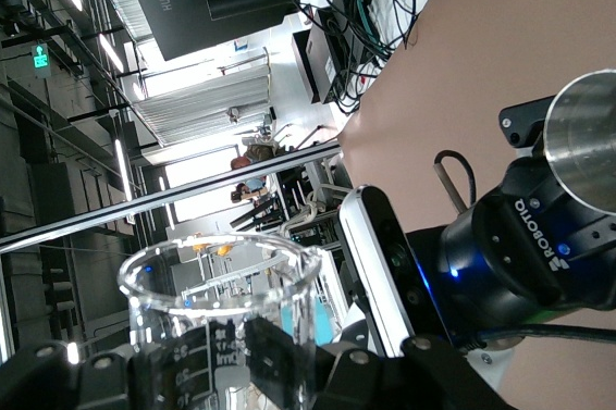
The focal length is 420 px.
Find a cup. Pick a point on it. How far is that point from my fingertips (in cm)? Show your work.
Where the fingertips would meet: pixel (242, 315), depth ≈ 16.4 cm
Cup: pixel (222, 330), depth ≈ 9.2 cm
Forward = object depth − fingertip depth = 9.2 − 16.4 = -7.2 cm
Right of the fingertips ≈ 0.0 cm
Down from the fingertips ≈ -2.3 cm
Total distance = √(forward² + right² + down²) = √((-7.2)² + 0.0² + (-2.3)²) = 7.6 cm
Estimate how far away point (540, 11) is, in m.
0.444
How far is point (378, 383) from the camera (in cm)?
9.9
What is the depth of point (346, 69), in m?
1.012
